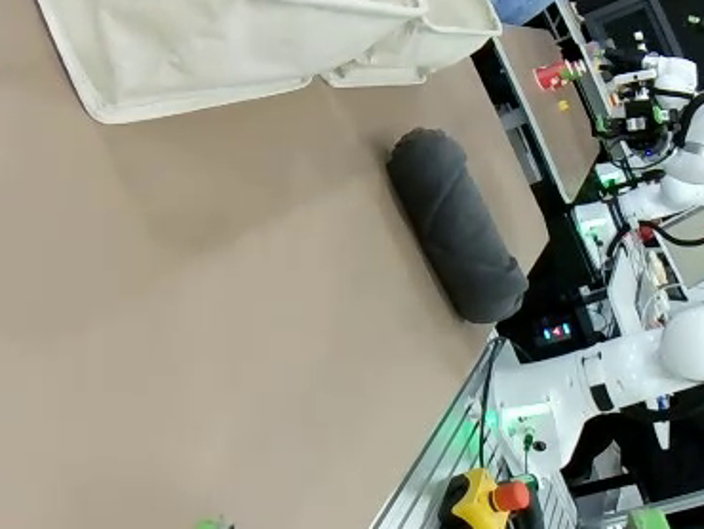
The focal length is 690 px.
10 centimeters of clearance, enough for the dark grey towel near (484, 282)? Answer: yes
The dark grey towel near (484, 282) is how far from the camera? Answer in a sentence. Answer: The distance between the lens and the dark grey towel near (484, 282) is 692 millimeters.
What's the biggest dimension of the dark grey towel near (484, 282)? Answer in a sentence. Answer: At full length, the dark grey towel near (484, 282) measures close to 210 millimeters.
